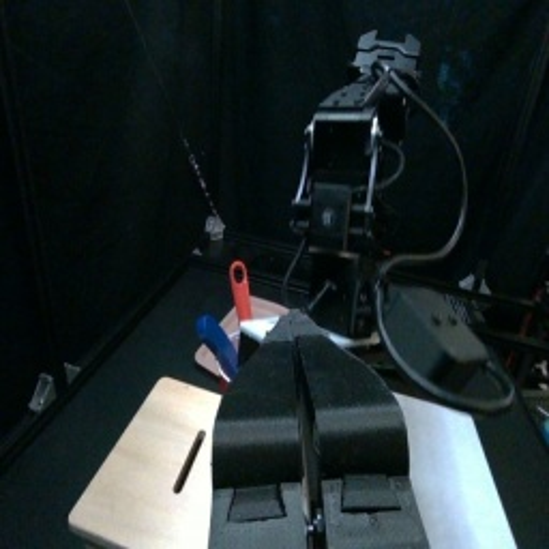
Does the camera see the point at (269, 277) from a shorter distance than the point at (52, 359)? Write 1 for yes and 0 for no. 0
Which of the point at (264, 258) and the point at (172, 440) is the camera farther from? The point at (264, 258)
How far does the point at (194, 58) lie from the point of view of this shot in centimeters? 78.9 centimetres
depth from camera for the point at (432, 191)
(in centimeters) 86.7 centimetres
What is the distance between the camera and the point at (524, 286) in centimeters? 83.3 centimetres
